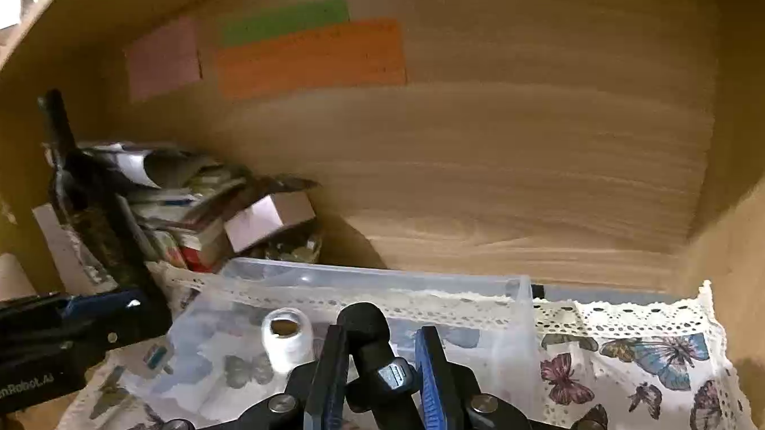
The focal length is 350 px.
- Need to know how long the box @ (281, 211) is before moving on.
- 10 cm.
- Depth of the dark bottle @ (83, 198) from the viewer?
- 24 cm.
